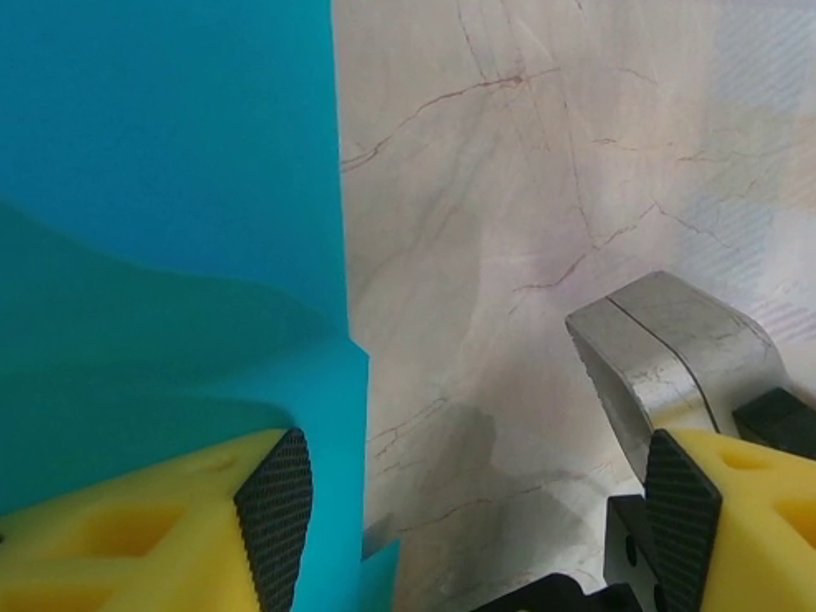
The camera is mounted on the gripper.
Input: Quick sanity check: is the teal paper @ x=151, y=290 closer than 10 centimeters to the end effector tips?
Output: Yes
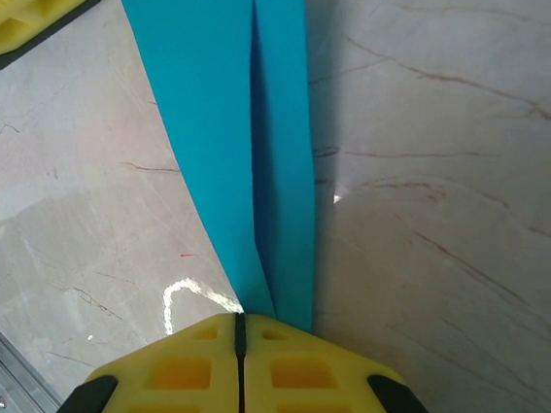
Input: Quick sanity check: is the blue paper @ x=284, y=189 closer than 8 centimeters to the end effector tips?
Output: Yes
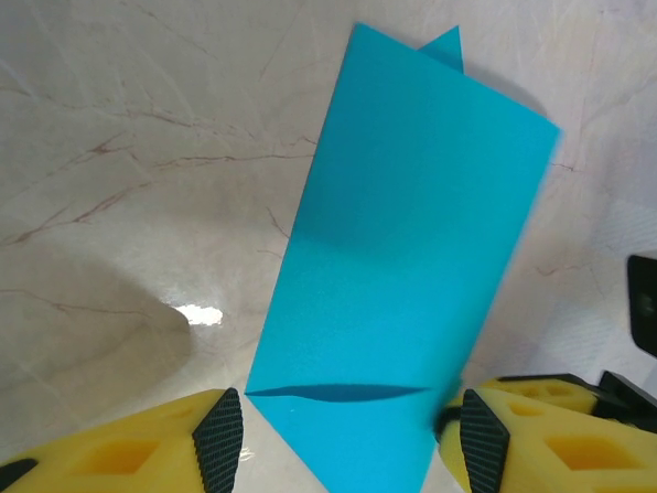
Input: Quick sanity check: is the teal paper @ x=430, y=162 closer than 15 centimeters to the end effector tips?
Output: Yes
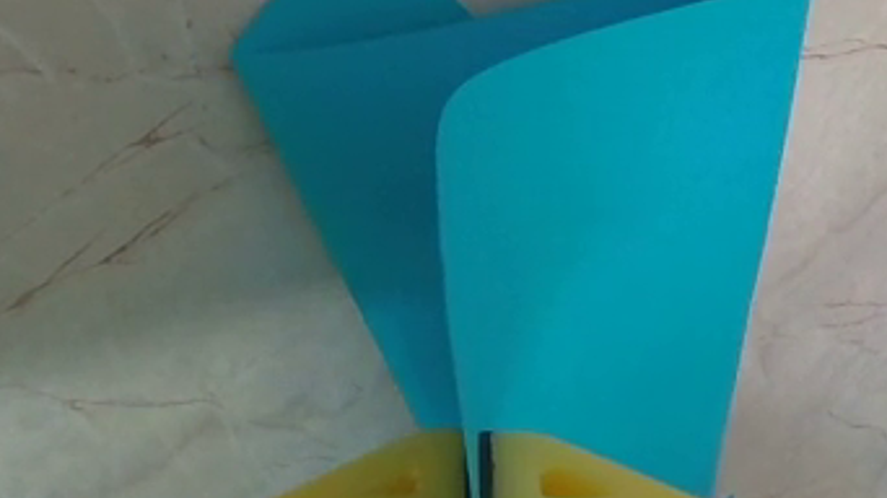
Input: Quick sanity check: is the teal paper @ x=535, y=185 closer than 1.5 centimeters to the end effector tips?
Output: No
